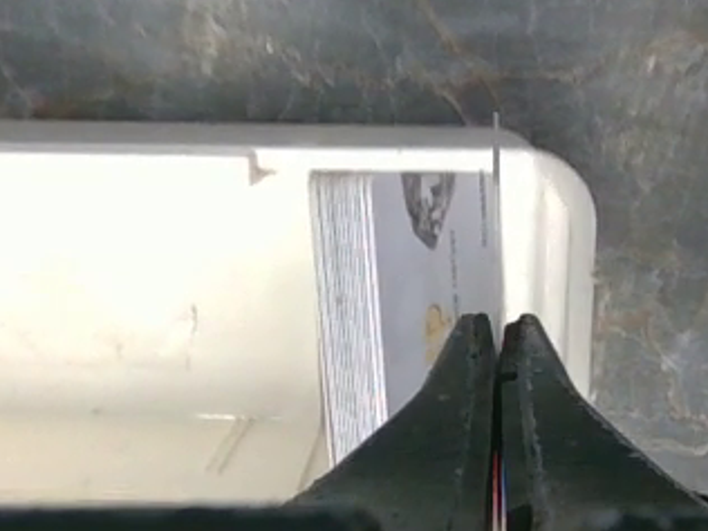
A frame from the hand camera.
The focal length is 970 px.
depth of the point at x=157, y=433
284mm

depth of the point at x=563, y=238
217mm

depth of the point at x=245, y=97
259mm

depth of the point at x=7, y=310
285mm

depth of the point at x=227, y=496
260mm

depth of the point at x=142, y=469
272mm

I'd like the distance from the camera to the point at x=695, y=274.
252mm

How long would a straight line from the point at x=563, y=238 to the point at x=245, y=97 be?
94mm

